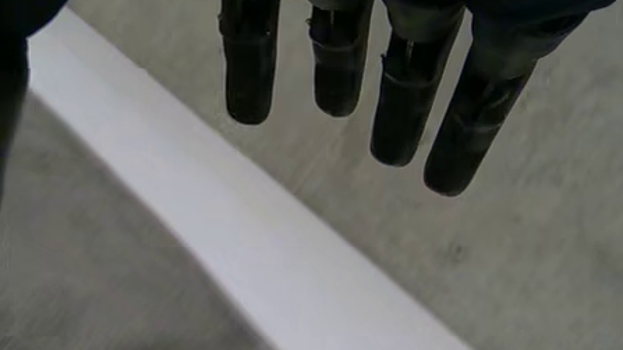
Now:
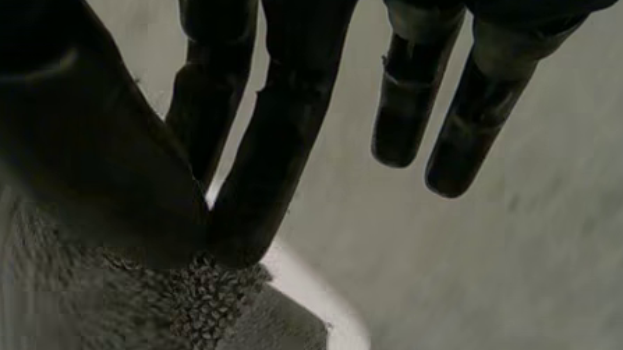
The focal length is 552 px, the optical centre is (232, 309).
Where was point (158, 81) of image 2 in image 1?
[477, 296]
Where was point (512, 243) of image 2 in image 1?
out of view
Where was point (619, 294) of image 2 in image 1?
out of view
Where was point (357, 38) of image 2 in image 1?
out of view
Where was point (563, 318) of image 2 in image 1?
out of view
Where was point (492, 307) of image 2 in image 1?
out of view
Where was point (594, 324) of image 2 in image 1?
out of view
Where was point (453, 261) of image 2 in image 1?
out of view
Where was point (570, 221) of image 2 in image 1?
out of view
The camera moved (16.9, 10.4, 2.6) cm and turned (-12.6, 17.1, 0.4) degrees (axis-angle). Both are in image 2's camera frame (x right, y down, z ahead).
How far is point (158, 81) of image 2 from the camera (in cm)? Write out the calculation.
In image 1: (477, 296)
Lens distortion: small
With the camera's turn undone = (477, 296) rotated by (12.6, -17.1, -0.4) degrees = (301, 176)
Parallax in x = 301 - 158 = 143 px
Pixels from centre = 301 - 232 = 69 px
Depth = (focal length · move right - pixels from centre · move ahead) / parallax = (552 · 16.9 - 69 · 2.6) / 143 = (9328.8 - 179.4) / 143 = 9149.4 / 143 = 64.0 cm
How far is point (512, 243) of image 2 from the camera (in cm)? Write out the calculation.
In image 1: out of view, so can't triangulate
Depth ≈ 57.5 cm
